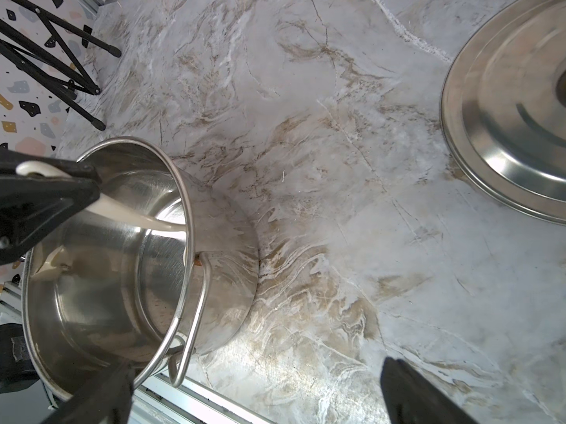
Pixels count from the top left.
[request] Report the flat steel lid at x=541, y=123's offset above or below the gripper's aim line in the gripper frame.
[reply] It's 5.2 cm up.
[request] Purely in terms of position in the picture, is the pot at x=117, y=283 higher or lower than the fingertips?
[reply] The pot at x=117, y=283 is higher in the picture.
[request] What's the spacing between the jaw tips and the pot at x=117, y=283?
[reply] 40.6 cm away.
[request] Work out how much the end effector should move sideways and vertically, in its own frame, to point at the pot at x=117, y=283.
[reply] It's 23.4 cm to the left and 18.3 cm down in the gripper's frame.
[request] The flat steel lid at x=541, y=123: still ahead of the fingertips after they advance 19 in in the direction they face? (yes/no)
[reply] No.
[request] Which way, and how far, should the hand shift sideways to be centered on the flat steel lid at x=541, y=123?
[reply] That's 28.8 cm to the right.
